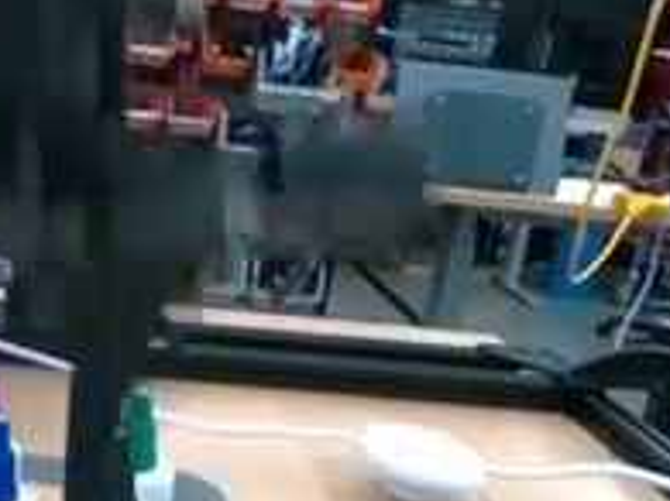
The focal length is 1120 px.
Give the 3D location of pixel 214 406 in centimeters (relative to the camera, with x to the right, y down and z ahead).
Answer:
(-7.4, 9.6, 69.1)

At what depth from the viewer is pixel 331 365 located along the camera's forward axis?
30.36 inches

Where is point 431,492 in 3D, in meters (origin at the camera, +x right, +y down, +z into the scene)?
(0.048, 0.125, 0.590)

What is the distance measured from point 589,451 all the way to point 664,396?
0.356 ft

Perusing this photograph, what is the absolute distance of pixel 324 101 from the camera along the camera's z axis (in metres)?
2.26

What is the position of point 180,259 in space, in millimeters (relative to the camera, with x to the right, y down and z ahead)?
(-32, 2, 231)

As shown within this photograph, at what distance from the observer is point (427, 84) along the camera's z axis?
2.30 meters

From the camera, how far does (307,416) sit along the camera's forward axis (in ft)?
2.32

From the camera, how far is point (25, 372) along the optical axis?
689mm

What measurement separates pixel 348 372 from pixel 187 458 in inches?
7.23

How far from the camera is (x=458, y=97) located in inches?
91.12

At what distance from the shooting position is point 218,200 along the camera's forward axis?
9.01 inches

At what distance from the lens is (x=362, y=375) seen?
771mm

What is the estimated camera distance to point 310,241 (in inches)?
9.08
